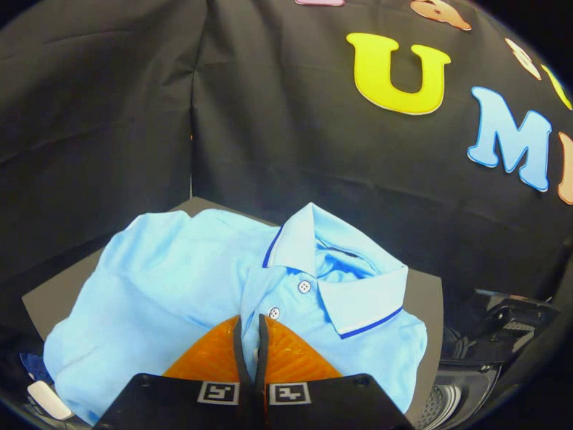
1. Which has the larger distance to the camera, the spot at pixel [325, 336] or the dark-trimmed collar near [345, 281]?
the dark-trimmed collar near [345, 281]
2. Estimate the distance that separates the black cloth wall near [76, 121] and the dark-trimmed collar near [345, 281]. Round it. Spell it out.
seventy-four centimetres
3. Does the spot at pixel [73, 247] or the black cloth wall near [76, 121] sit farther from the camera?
the spot at pixel [73, 247]
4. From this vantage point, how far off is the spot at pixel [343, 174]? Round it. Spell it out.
seventy-five centimetres
